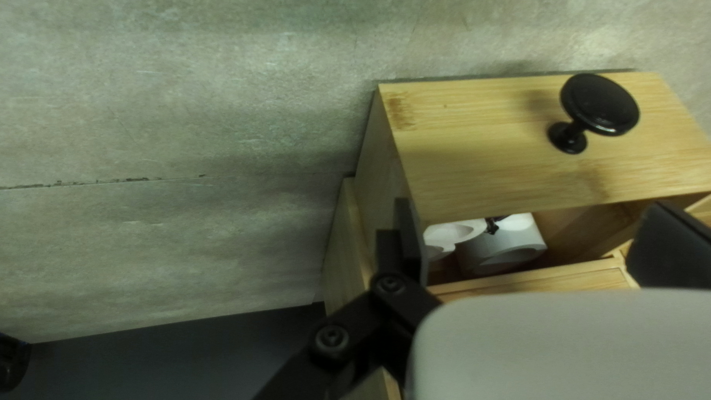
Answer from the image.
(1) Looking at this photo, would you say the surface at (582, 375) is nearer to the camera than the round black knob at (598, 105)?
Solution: yes
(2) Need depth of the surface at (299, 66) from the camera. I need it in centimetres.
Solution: about 17.1 cm
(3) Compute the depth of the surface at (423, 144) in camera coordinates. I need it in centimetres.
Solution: about 16.3 cm
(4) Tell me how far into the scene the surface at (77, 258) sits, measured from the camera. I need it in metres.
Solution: about 0.282 m
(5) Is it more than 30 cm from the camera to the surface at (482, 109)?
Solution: no
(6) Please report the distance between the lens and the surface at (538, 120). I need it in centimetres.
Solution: about 18.0 cm
